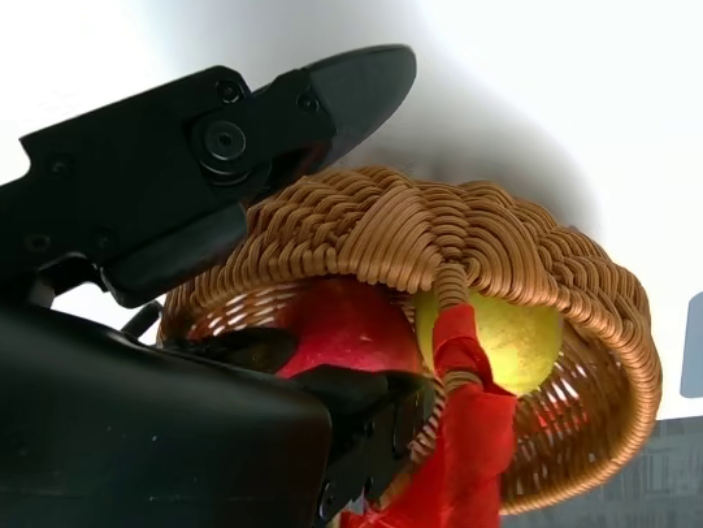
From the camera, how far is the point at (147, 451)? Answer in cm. 6.0 centimetres
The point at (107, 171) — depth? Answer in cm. 7.0 centimetres
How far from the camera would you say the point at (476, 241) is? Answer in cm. 14.9 centimetres
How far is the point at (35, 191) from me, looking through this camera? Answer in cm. 6.6 centimetres
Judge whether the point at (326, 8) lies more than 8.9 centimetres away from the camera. yes
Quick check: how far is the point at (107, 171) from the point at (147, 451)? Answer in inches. 1.5 inches
